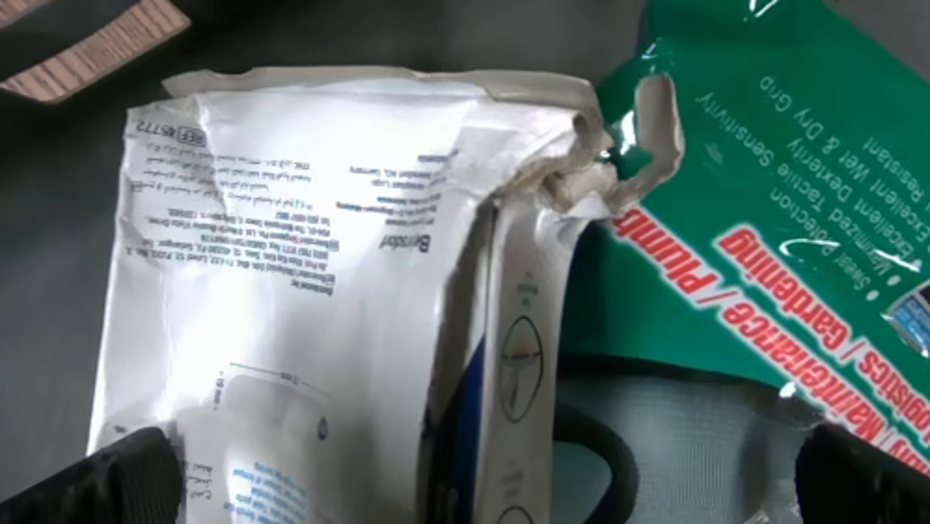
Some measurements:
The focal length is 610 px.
Seen from the wrist camera, the teal packet at 839,265 is offset from the fingertips by 66 millimetres to the right.
Moving straight along its axis, the tool tip reaches the level of the teal packet at 839,265 after 29 millimetres.
For pointing at the teal packet at 839,265, the required shift in the wrist image is up.
